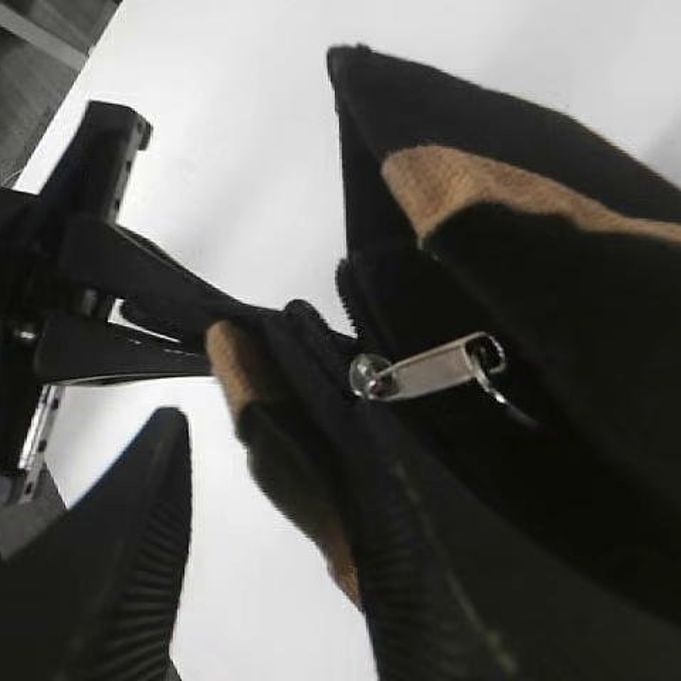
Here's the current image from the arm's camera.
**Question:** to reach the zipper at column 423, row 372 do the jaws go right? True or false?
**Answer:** True

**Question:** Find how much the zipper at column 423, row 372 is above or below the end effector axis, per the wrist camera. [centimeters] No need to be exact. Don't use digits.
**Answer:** One centimetre up

